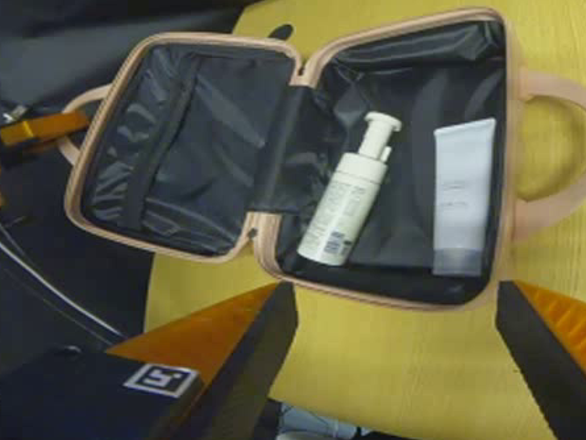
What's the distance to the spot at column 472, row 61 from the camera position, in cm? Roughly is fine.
It's roughly 32 cm from the lens.
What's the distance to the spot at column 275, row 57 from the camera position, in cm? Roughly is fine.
It's roughly 41 cm from the lens.
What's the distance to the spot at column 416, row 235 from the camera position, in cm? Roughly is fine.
It's roughly 35 cm from the lens.
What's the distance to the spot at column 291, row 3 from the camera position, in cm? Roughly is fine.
It's roughly 56 cm from the lens.
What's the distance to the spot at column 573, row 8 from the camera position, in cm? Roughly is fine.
It's roughly 28 cm from the lens.
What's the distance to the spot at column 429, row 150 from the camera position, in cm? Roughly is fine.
It's roughly 35 cm from the lens.
